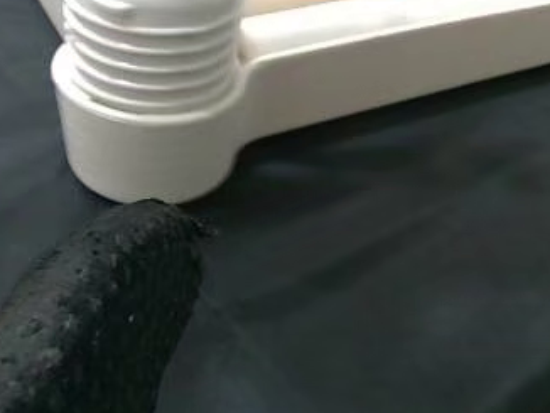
| camera depth of the spot at [297, 248] | 214 millimetres. |
| the spot at [383, 349] distance from viewpoint | 192 millimetres. |
| camera depth of the spot at [73, 368] | 67 millimetres. |
| depth of the spot at [274, 41] | 222 millimetres. |
